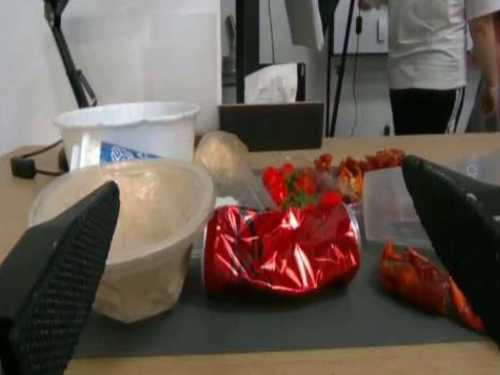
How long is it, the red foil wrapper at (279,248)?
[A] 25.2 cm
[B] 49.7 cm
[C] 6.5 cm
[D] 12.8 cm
[D]
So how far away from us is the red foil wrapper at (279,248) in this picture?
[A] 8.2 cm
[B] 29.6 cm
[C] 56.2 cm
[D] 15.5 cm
[B]
